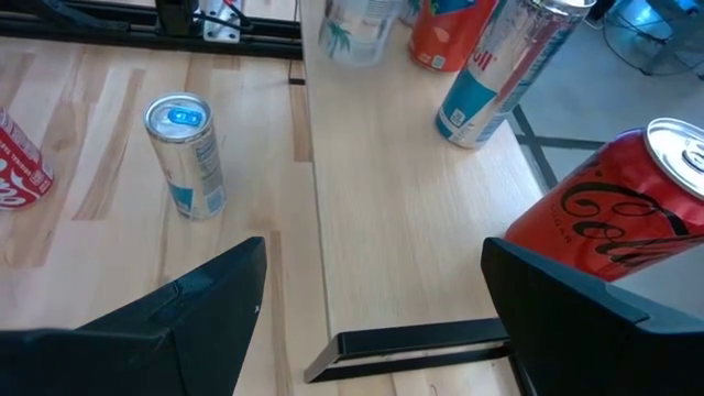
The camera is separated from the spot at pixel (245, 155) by 44.6 cm.
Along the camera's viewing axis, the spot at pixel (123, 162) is 40.7 cm out.
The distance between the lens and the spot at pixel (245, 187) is 42.1 cm.
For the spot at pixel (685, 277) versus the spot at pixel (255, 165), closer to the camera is the spot at pixel (255, 165).
